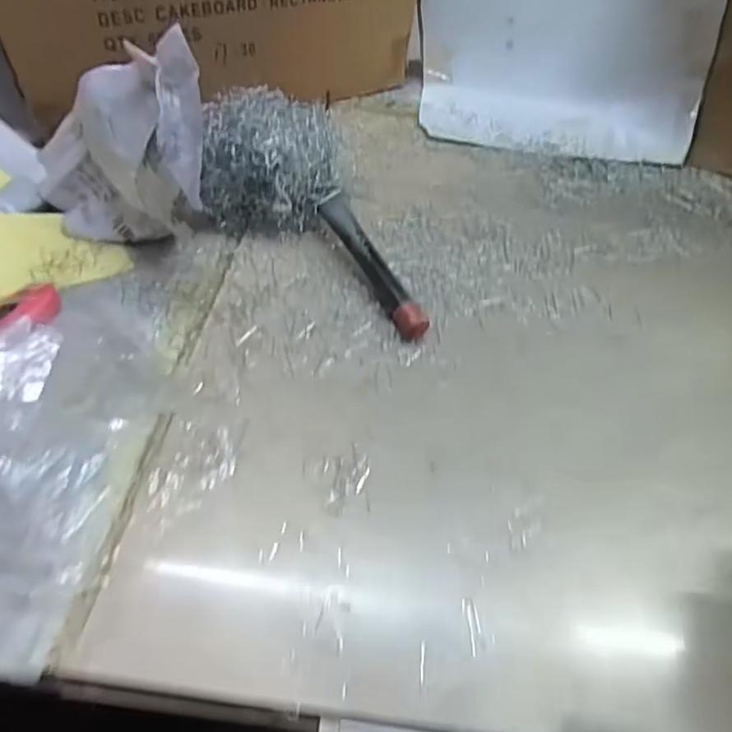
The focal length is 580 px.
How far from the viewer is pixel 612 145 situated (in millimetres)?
865

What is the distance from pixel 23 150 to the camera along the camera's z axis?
689mm

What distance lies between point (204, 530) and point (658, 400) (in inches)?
16.44

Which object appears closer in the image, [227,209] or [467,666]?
[467,666]

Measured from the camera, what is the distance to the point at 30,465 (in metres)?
0.446

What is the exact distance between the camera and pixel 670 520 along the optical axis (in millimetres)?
470

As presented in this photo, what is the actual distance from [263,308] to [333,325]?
76mm

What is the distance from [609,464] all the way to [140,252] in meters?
0.526

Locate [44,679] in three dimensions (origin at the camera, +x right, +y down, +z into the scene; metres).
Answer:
(-0.205, 0.200, 0.372)

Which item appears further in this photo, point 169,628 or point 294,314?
point 294,314

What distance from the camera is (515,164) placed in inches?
32.25

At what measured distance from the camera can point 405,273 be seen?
650 millimetres

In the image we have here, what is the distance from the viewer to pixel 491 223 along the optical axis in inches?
28.59

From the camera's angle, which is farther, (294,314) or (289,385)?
(294,314)

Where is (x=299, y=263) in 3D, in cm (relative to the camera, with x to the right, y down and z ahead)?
(-7.4, -11.5, 65.3)

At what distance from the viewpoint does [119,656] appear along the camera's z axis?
384 mm

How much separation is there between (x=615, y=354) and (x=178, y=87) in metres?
0.500

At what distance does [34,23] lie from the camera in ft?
2.163

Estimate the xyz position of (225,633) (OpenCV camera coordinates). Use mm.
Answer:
(-96, 182, 397)

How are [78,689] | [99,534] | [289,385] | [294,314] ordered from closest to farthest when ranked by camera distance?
[78,689] → [99,534] → [289,385] → [294,314]

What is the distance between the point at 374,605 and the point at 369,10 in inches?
31.06

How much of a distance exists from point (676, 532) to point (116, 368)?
49.6 cm

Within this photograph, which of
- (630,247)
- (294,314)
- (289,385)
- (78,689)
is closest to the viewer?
(78,689)
